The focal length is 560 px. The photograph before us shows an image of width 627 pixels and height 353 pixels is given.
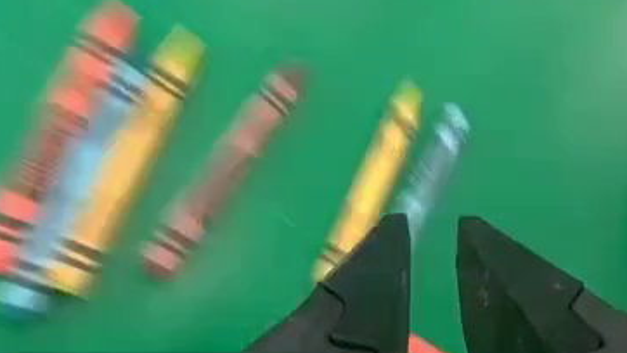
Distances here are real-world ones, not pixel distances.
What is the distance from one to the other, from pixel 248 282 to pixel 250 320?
0.012 metres

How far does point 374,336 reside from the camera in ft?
0.205

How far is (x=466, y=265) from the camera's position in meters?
0.095

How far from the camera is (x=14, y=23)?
0.605ft

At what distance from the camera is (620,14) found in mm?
302

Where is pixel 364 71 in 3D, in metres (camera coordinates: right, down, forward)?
(0.021, -0.043, 0.226)

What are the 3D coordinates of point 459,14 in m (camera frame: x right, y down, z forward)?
(0.069, -0.076, 0.255)

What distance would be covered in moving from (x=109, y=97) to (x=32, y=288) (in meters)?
0.059

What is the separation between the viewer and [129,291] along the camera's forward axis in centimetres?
17.4

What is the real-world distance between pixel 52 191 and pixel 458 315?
0.465 feet

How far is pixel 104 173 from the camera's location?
175mm

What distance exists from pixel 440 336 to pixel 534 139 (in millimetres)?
104

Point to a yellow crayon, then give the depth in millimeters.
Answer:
[371, 179], 206 millimeters

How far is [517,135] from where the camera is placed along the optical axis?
0.245m

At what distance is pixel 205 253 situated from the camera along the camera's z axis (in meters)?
0.184

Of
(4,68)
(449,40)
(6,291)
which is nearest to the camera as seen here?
(6,291)

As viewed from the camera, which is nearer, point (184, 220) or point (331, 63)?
point (184, 220)
